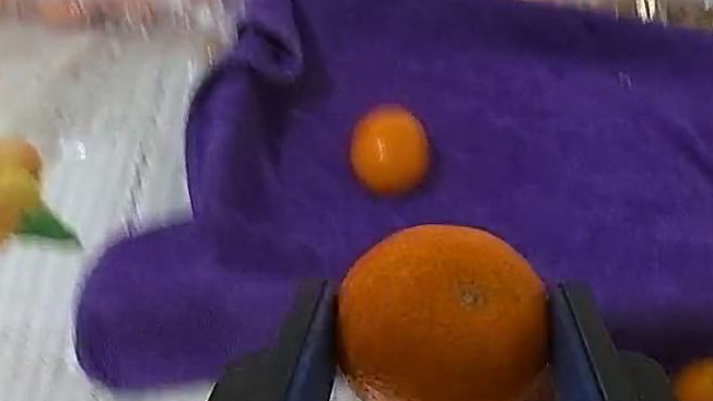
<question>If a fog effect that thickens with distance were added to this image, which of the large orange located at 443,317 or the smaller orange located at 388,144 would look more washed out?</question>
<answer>the smaller orange</answer>
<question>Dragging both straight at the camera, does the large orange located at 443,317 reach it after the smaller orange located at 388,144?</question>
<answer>no</answer>
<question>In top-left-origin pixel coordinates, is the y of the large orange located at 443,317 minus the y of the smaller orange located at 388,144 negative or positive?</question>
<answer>positive</answer>
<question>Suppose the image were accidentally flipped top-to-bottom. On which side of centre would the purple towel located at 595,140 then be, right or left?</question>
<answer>right</answer>
